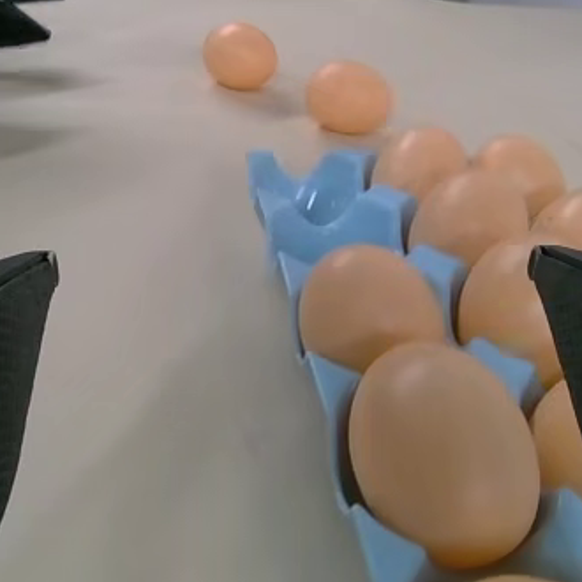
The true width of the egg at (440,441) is 0.041 metres.
